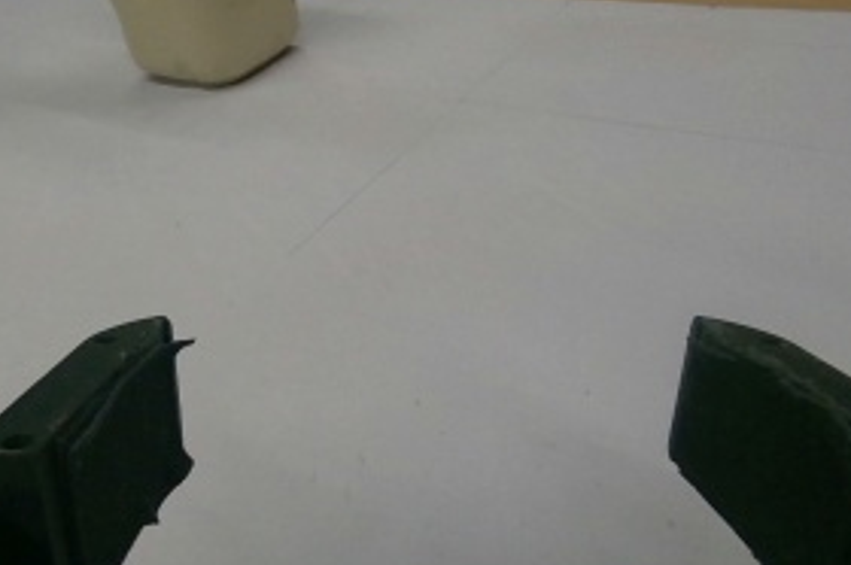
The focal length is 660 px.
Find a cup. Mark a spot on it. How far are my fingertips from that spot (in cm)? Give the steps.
Where the fingertips would meet: pixel (424, 387), depth ≈ 11.2 cm
Cup: pixel (199, 25), depth ≈ 33.3 cm
Forward = object depth − fingertip depth = 33.3 − 11.2 = 22.1 cm
Right of the fingertips ≈ -9.6 cm
Down from the fingertips ≈ -16.7 cm
Total distance = √(forward² + right² + down²) = √(22.1² + (-9.6)² + (-16.7)²) = 29.3 cm
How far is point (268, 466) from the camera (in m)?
0.17
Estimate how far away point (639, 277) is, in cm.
20.6
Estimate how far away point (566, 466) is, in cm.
16.0
